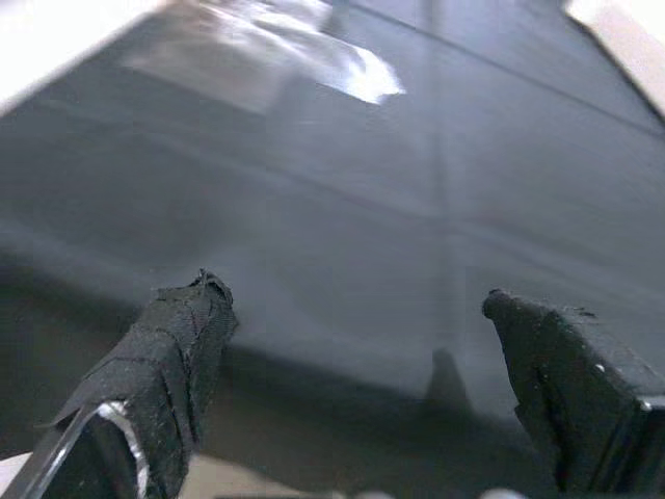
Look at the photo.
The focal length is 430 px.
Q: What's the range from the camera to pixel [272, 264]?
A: 133 mm
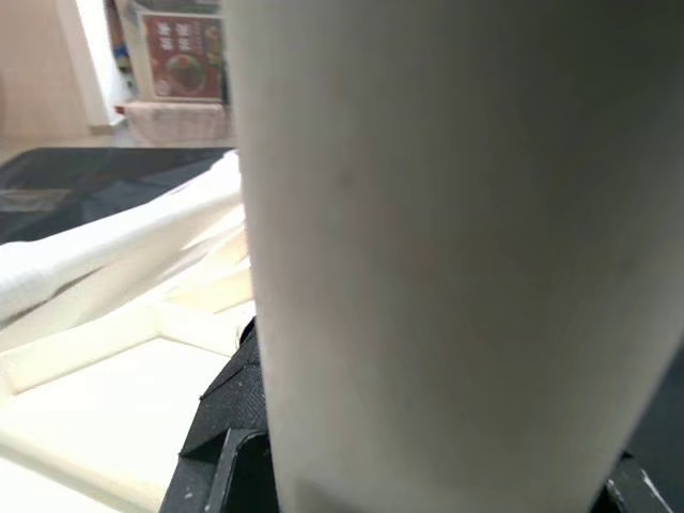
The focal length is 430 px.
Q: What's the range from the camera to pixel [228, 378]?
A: 70 mm
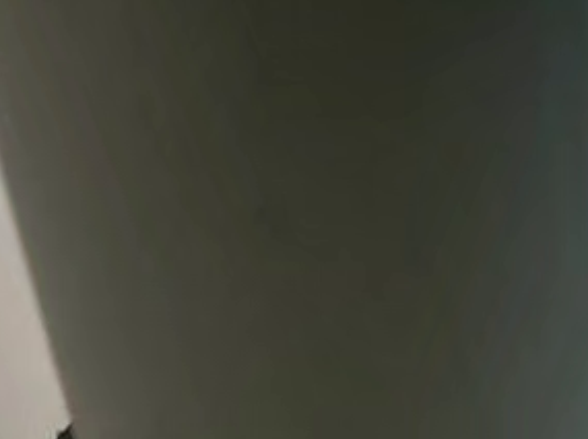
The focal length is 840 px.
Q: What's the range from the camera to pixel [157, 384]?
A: 58 mm
